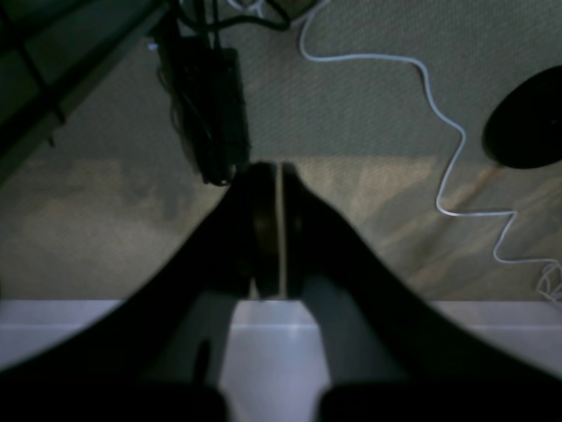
Which is the more distant of the spot at pixel 194,177 and the spot at pixel 534,229?
The spot at pixel 534,229.

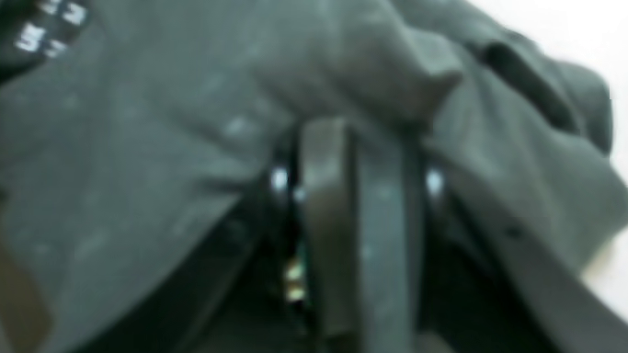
Which is the more distant of the spot at pixel 623,1 and the spot at pixel 234,267?
The spot at pixel 623,1.

